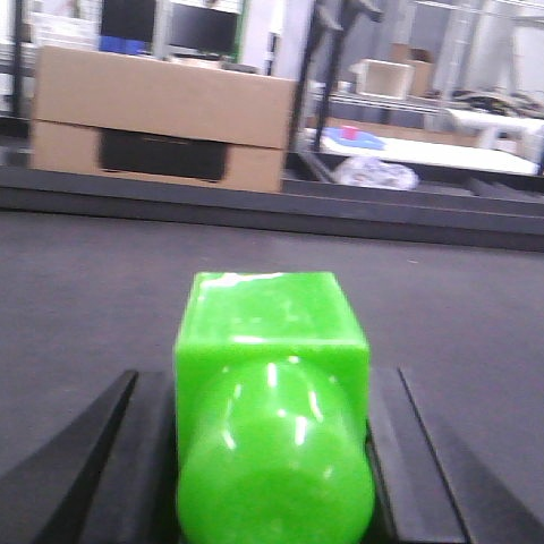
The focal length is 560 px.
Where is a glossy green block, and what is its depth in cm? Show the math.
Pixel: (272, 348)
Edges: (176, 410), (366, 407)
Size in the image = sqrt((366 - 176)^2 + (410 - 407)^2) = 190 px
Actual size ≈ 3.3 cm
Distance = focal length * actual size / size in the image = 560 * 3.3 / 190 = 9.7 cm
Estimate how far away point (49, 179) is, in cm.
96.4
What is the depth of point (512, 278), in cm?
101.9
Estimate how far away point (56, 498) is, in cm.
7.6
